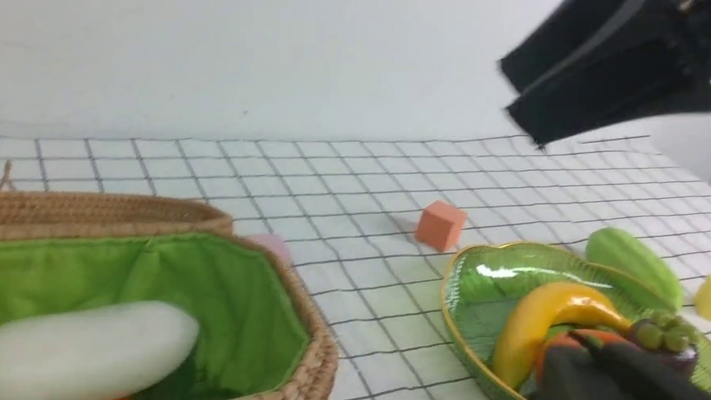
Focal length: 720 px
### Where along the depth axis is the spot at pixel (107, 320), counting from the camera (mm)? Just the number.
416

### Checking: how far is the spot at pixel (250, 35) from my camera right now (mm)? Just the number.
816

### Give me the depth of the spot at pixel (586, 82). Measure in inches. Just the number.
10.9

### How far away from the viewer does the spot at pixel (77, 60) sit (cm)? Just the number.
73.6

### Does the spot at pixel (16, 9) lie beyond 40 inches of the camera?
no

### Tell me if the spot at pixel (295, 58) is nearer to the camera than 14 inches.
no

